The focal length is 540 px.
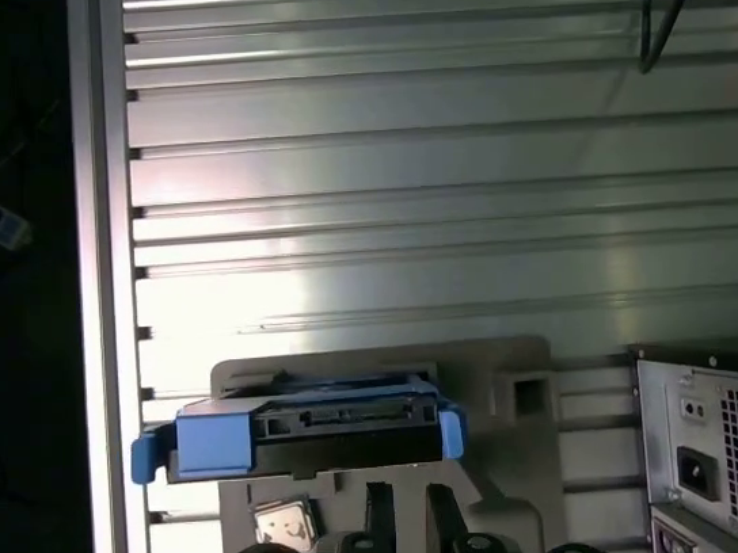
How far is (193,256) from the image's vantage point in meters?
0.354

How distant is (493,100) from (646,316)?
0.575ft

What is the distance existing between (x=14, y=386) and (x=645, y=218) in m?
1.228

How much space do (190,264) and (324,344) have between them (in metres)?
0.103

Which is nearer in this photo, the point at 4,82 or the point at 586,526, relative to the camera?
the point at 586,526

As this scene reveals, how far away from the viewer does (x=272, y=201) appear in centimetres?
35.6

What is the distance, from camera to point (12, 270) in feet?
3.756

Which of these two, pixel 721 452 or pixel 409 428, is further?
pixel 721 452

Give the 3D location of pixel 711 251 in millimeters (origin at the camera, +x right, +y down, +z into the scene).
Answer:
(228, -17, 352)

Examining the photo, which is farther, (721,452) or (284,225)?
(284,225)

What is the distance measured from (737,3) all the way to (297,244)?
0.341 m

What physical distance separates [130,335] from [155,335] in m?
0.015

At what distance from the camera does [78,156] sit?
35.7 cm

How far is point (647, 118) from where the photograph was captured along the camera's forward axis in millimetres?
360

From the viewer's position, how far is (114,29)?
366 millimetres

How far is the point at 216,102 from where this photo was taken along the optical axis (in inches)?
14.25

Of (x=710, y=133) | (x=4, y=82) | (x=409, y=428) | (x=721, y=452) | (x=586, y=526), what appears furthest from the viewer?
(x=4, y=82)

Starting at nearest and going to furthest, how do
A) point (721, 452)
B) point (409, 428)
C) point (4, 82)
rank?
point (409, 428) → point (721, 452) → point (4, 82)

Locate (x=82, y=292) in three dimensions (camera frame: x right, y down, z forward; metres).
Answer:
(-0.187, 0.010, 0.350)

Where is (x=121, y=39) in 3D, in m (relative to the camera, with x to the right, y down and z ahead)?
(-0.166, -0.158, 0.366)

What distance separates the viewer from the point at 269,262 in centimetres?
35.3

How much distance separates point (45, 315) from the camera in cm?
113.4

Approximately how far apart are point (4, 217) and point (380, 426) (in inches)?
49.50
